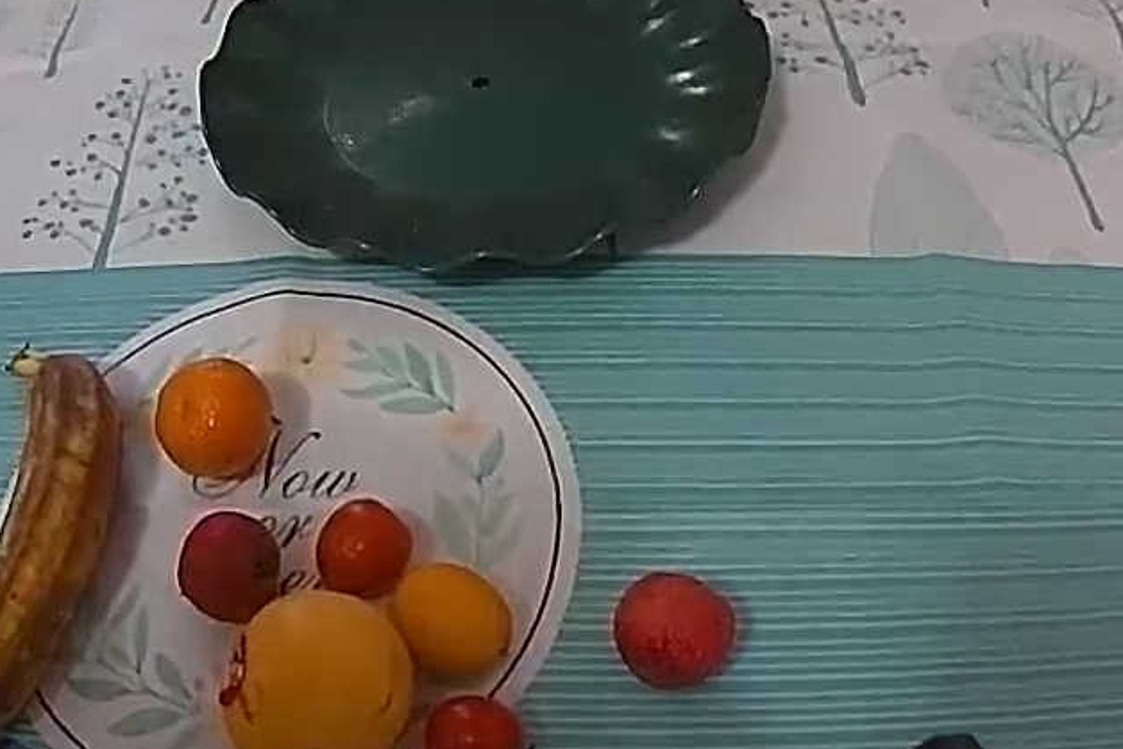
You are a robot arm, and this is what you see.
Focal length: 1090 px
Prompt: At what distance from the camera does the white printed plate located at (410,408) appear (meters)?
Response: 0.380 meters

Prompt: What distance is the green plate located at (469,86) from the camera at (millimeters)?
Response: 457 millimeters

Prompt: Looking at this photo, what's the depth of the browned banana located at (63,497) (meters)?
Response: 0.334 meters

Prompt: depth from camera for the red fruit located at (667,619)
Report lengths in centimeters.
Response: 29.8 centimeters

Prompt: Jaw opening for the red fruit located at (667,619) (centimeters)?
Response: 3.5 centimeters

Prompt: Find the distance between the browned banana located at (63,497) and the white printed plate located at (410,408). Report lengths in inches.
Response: 4.8 inches

